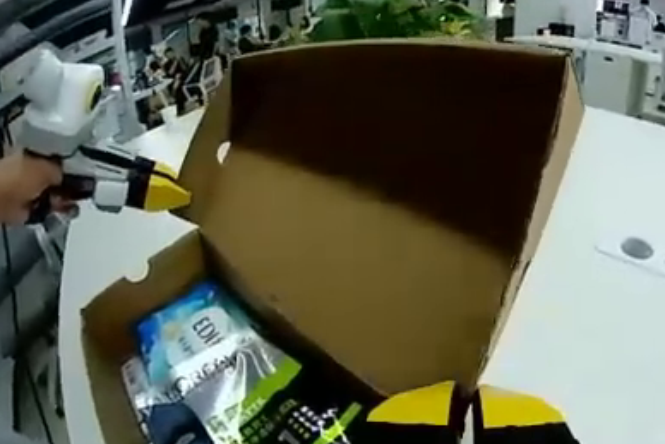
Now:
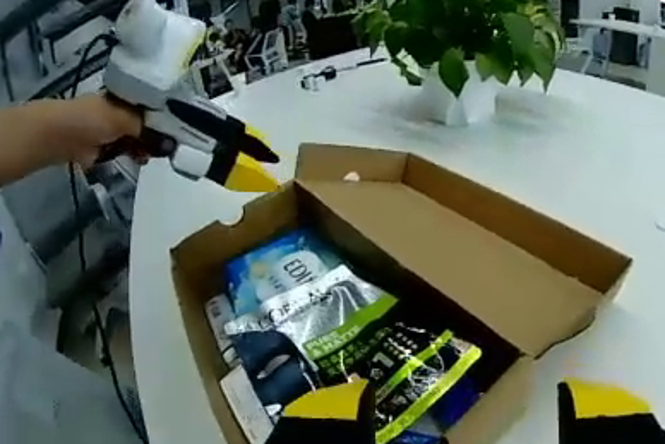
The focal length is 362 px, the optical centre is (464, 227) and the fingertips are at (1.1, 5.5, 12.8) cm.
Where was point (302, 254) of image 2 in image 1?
[211, 311]
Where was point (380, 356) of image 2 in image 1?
[285, 435]
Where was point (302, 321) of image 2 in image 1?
[207, 392]
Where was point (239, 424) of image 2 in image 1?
out of view
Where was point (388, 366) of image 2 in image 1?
out of view
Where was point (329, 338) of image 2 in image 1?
[234, 413]
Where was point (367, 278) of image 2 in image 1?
[272, 340]
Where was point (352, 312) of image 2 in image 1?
[256, 382]
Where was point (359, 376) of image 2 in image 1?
out of view
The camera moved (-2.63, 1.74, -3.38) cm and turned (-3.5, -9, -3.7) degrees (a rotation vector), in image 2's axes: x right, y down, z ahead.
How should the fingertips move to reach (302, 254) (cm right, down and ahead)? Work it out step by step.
Same point in image 1: (211, 311)
Lens distortion: too large to triangulate
Depth ≈ 32.7 cm
Right of the camera ≈ -15.8 cm
Down from the camera ≈ 2.7 cm
Offset = (right, down, depth) - fingertips = (-15.8, 2.7, 32.7) - (1.1, 5.5, 12.8) = (-16.9, -2.8, 19.9) cm
If I closed now, would that point be between the fingertips? no
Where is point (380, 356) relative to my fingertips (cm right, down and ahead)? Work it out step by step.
Same point in image 1: (285, 435)
Lens distortion: too large to triangulate
Depth ≈ 20.4 cm
Right of the camera ≈ -5.1 cm
Down from the camera ≈ 7.8 cm
Offset = (right, down, depth) - fingertips = (-5.1, 7.8, 20.4) - (1.1, 5.5, 12.8) = (-6.2, 2.3, 7.6) cm
If I closed now, would that point be between the fingertips? no
